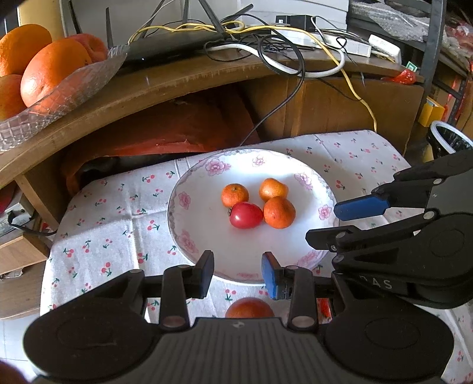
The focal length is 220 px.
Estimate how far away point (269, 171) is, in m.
0.29
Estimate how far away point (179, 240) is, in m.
0.20
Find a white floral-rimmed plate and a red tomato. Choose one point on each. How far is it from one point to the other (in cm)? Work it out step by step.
White floral-rimmed plate: pixel (197, 216), depth ≈ 24.6 cm
Red tomato: pixel (247, 215), depth ≈ 22.3 cm
Gap across the image ≈ 5.5 cm
Depth gap = 24.6 - 22.3 = 2.3 cm
Straight-line distance = √(gap across the image² + depth gap²) = √(5.5² + 2.3²) = 6.0 cm
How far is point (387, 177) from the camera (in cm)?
29.3
